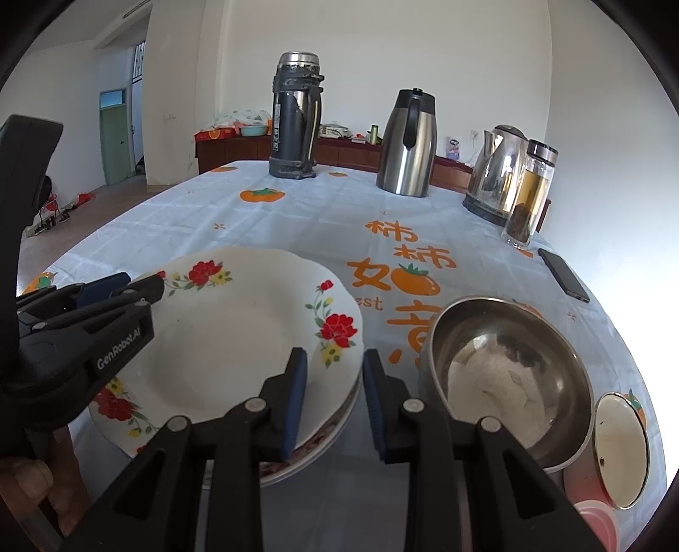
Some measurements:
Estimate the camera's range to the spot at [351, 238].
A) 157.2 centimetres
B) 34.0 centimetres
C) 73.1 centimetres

B

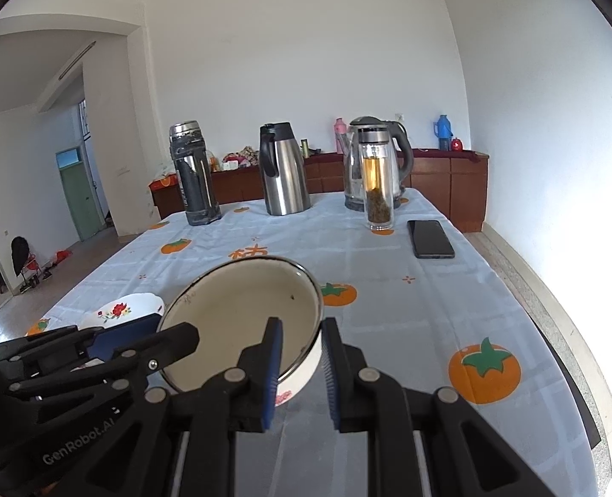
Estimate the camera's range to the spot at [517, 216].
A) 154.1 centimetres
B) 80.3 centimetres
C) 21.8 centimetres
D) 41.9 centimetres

A

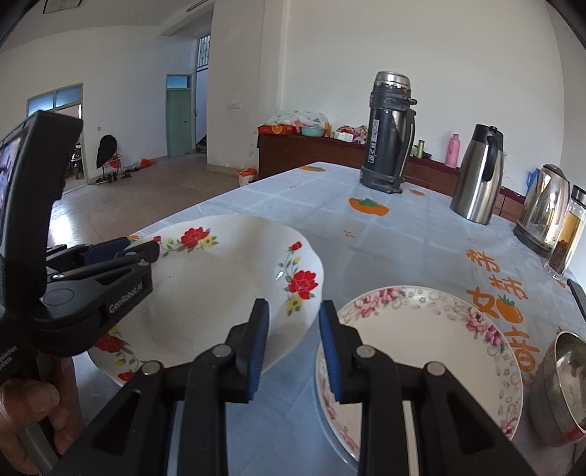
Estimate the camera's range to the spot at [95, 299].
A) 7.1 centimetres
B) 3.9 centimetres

A

